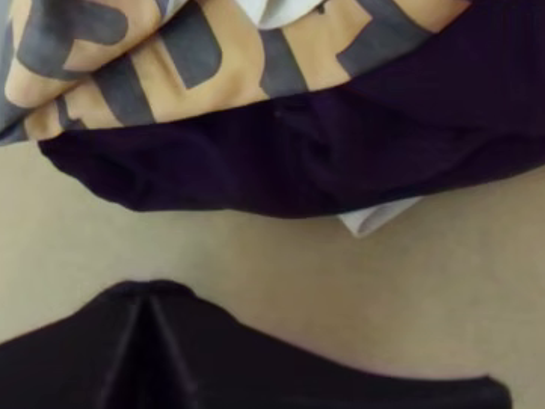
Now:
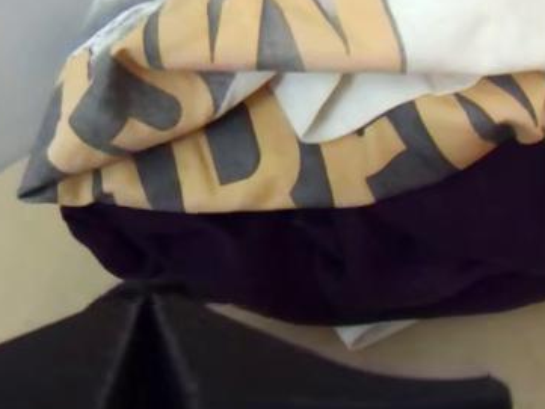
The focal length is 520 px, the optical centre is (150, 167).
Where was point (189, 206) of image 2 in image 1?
[159, 116]
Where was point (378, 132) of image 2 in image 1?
[338, 5]
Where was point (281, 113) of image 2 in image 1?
[234, 4]
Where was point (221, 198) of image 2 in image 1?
[190, 102]
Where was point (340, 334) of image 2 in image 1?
[343, 221]
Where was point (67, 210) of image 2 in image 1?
[43, 145]
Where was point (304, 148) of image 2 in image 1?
[265, 35]
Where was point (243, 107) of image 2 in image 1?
[194, 5]
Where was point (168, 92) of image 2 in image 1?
[109, 5]
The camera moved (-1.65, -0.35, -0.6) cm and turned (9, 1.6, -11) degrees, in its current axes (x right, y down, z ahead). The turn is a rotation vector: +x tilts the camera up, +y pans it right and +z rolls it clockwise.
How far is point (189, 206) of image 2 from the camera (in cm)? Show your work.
In image 1: (159, 116)
Lens distortion: small
With the camera's turn undone = (159, 116) rotated by (-9, -1.6, 11) degrees = (146, 199)
Disparity in x = 146 - 189 = -43 px
Pixels from centre = 146 - 150 = -4 px
Depth = (focal length * move right - pixels from centre * move ahead) / disparity = (520 * (-1.65) - (-4) * (-0.6)) / (-43) = (-858 - 2.4) / (-43) = -860.4 / (-43) = 20.0 cm
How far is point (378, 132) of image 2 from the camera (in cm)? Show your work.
In image 1: (338, 5)
Lens distortion: too large to triangulate
Depth by eye ≈ 17.9 cm
